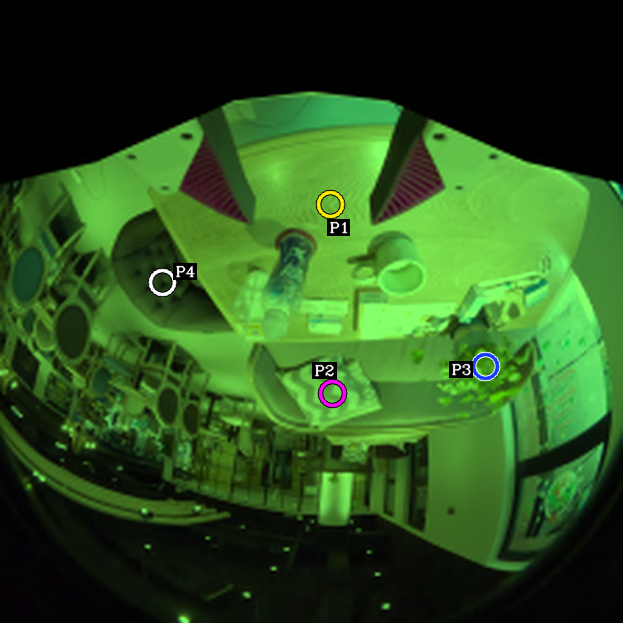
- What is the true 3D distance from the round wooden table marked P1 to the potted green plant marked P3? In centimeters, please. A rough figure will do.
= 57
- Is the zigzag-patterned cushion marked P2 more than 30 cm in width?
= Yes.
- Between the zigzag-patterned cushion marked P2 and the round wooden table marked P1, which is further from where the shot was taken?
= zigzag-patterned cushion
